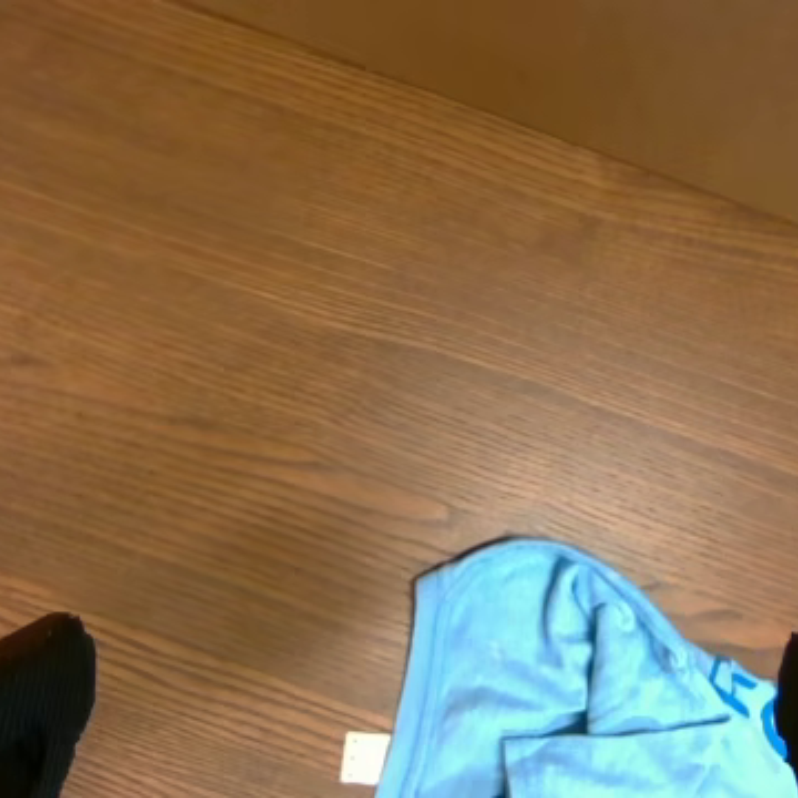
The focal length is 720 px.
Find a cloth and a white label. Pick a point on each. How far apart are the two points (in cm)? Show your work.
Cloth: at (566, 701), depth ≈ 41.2 cm
White label: at (364, 745), depth ≈ 39.9 cm
Difference in the image plane ≈ 11.6 cm
Depth difference = 41.2 - 39.9 = 1.3 cm
Straight-line distance = √(difference in the image plane² + depth difference²) = √(11.6² + 1.3²) = 11.7 cm
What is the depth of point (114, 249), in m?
0.441
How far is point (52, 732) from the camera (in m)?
0.086
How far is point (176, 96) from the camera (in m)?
0.463
